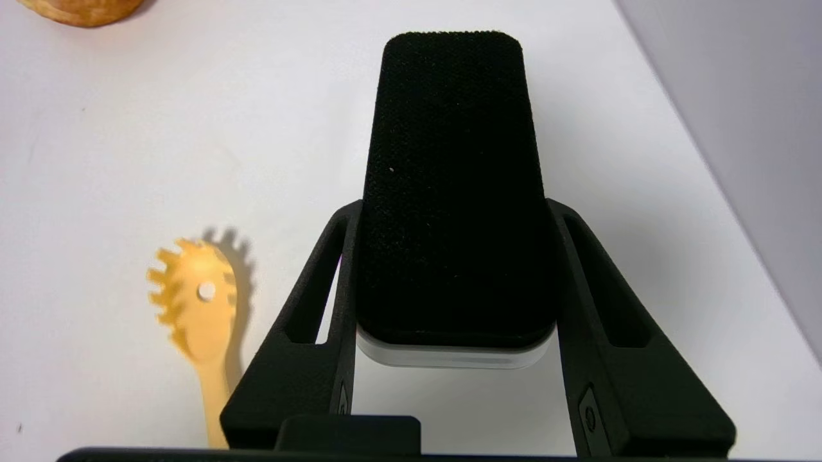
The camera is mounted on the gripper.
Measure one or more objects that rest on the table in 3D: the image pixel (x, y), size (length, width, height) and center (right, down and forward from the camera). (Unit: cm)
yellow pasta spoon: [197, 296]; [9.7, 4.0, 1.8]; [-9.7, 5.3, 20.2] cm

